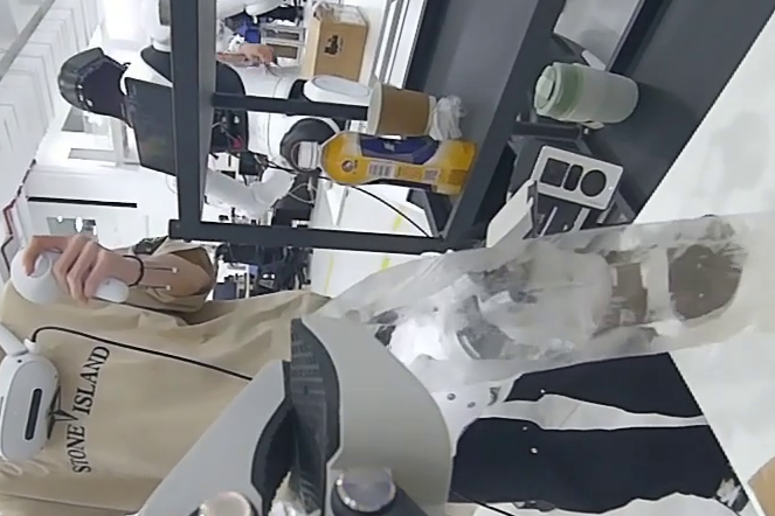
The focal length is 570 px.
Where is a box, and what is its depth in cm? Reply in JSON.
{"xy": [338, 29], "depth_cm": 150.5}
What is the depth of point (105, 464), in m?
0.824
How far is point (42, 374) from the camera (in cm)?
77.9
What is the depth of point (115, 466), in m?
0.822
